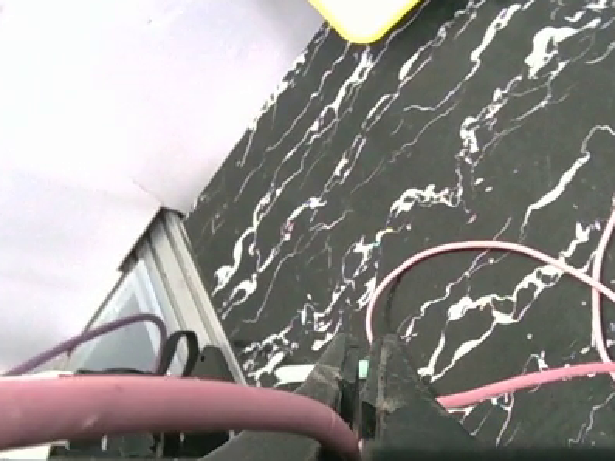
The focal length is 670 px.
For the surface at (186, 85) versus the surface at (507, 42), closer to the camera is the surface at (507, 42).
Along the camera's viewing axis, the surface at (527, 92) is four hundred sixty millimetres out.
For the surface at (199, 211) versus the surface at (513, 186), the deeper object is the surface at (199, 211).
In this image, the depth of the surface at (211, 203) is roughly seven hundred twenty-two millimetres.
